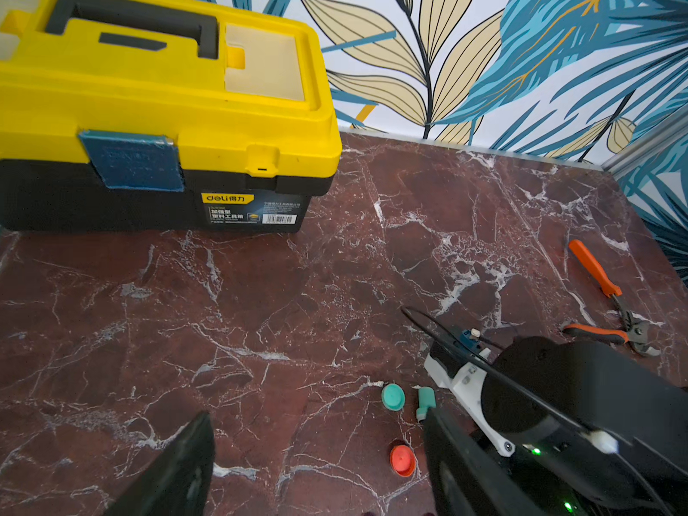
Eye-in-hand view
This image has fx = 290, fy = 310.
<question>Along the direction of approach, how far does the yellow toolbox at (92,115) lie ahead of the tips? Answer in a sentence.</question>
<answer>The yellow toolbox at (92,115) lies ahead of the gripper tips, along the gripper axis, by 17.3 cm.</answer>
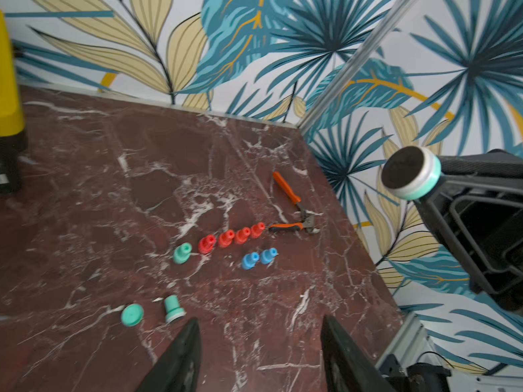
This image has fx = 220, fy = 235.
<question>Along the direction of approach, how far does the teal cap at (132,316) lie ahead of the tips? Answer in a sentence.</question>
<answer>The teal cap at (132,316) lies ahead of the gripper tips, along the gripper axis, by 15.0 cm.</answer>
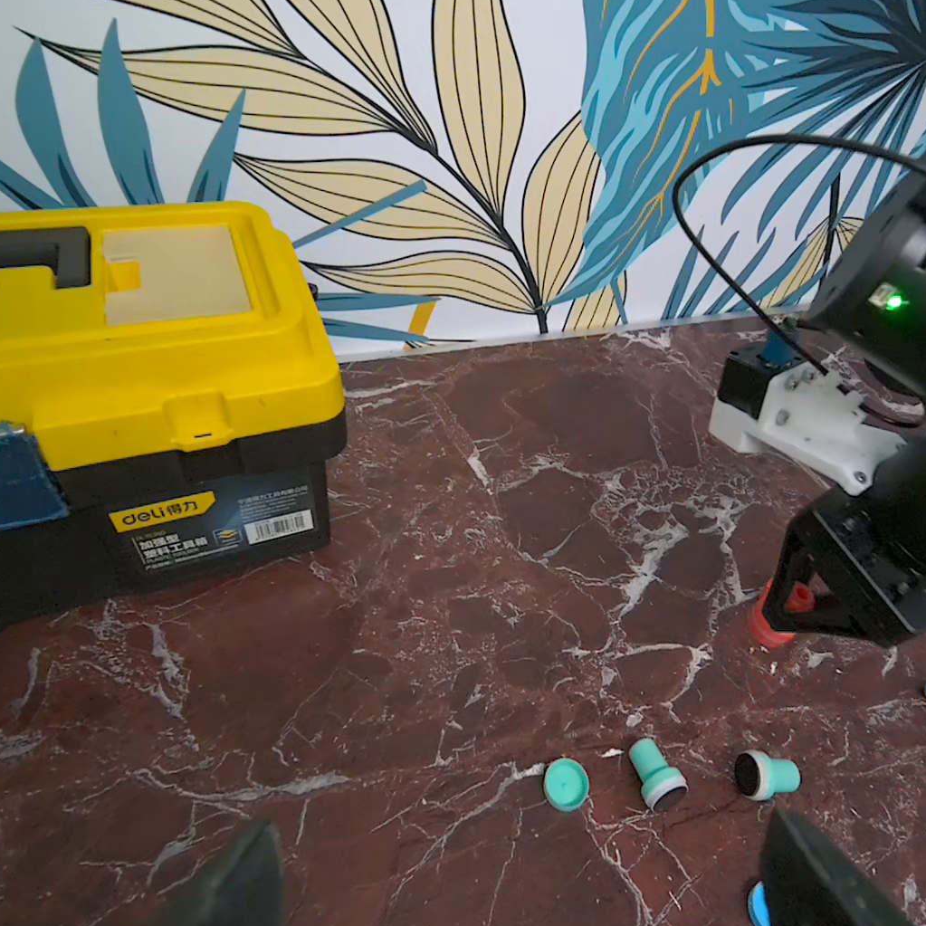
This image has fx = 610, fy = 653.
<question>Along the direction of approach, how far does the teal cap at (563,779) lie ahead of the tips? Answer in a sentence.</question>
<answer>The teal cap at (563,779) lies ahead of the gripper tips, along the gripper axis, by 19.2 cm.</answer>
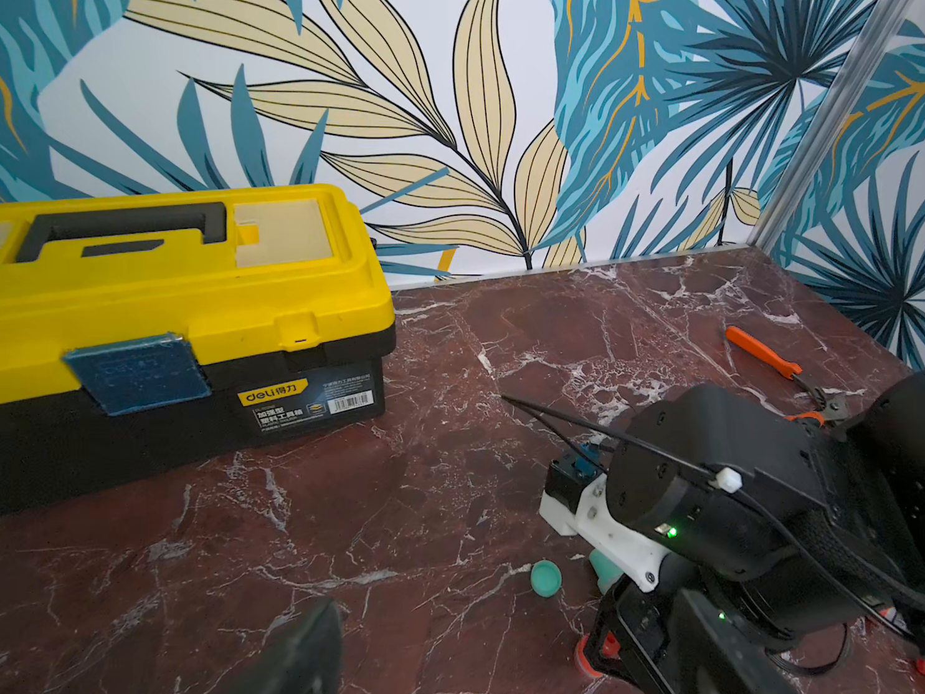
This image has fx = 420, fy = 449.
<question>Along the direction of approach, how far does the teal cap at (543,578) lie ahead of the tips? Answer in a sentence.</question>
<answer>The teal cap at (543,578) lies ahead of the gripper tips, along the gripper axis, by 18.8 cm.</answer>
